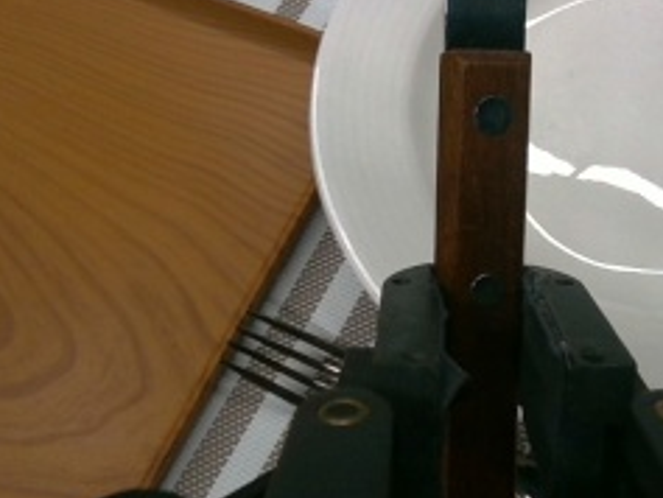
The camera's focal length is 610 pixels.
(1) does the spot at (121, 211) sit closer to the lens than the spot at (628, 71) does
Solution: No
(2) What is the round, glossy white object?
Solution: A plate
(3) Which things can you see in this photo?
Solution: Wooden tray or board, white plate, fork, wooden-handled utensil, striped cloth, gripper
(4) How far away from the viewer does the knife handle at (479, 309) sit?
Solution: Approximately 90mm
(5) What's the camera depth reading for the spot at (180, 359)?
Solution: Approximately 209mm
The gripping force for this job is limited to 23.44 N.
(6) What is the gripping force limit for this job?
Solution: 23.44 N
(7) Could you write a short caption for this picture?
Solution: A dark gripper holds a utensil by its wooden handle above a table with a white plate, a fork and a wooden tray or board.
